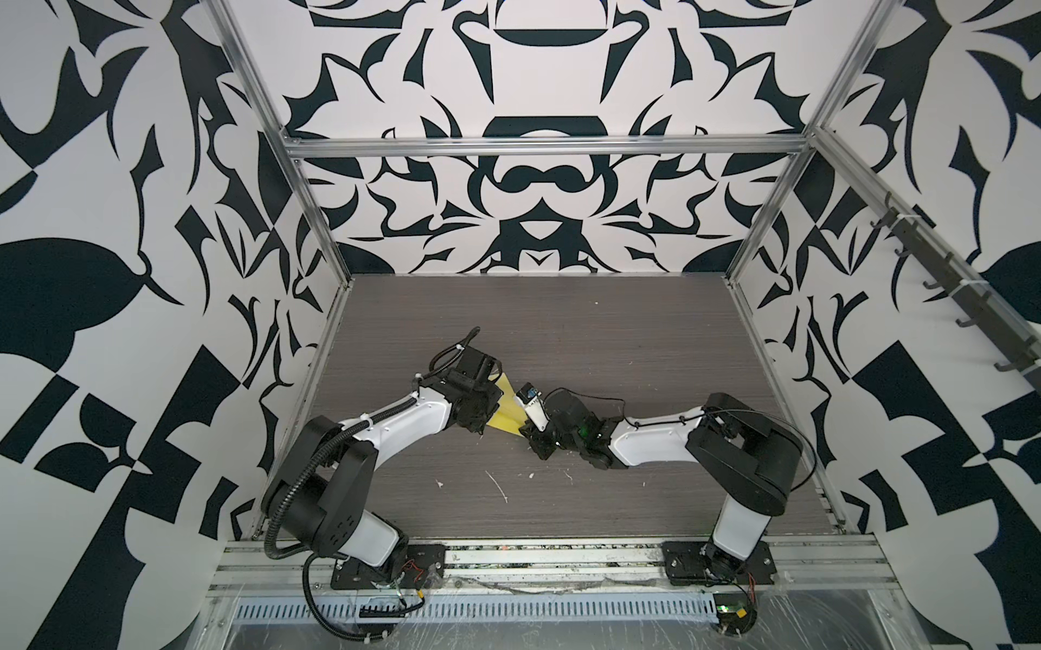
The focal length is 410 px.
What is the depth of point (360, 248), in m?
1.21
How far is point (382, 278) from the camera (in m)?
1.29
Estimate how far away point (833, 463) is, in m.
0.90
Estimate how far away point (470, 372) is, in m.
0.72
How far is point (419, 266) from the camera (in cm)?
127.0
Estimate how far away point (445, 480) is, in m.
0.86
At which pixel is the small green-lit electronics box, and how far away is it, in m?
(732, 610), 0.726 m
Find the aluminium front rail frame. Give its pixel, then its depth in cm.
(852, 565), 77.6 cm
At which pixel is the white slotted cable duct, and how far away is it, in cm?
(646, 608), 71.7 cm
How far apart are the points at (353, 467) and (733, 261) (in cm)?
120.6
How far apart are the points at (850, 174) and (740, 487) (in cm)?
70.3
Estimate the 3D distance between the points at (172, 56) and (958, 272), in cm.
128.4
